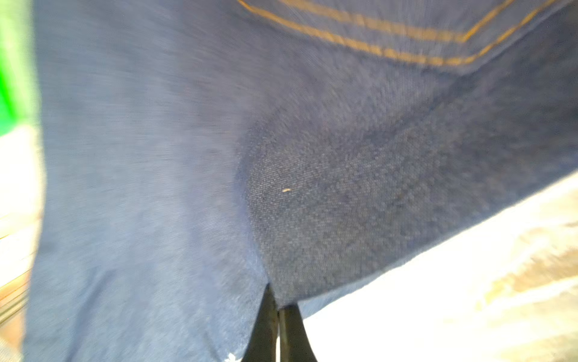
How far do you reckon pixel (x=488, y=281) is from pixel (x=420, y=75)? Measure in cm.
11.2

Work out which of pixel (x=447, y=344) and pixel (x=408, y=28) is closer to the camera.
pixel (x=408, y=28)

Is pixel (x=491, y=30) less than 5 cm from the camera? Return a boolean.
False

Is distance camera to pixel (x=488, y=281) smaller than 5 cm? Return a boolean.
False

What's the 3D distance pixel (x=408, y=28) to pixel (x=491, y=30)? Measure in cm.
2.4

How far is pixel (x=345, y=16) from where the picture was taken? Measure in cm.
7.9

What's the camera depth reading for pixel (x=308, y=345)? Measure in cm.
6.0

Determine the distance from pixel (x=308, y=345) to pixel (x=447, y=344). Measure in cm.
14.6

